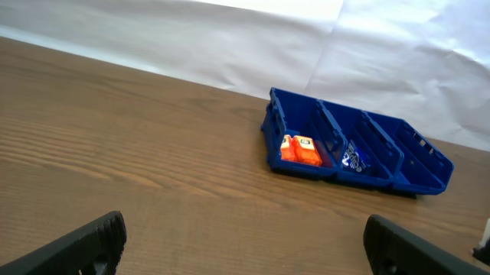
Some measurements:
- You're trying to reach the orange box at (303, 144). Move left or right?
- Right
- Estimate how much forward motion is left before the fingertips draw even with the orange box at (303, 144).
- 30 centimeters
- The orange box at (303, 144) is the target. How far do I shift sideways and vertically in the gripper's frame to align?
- 9 centimeters right / 12 centimeters down
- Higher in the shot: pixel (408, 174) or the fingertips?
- Pixel (408, 174)
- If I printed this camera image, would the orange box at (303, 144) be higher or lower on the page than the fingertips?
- Higher
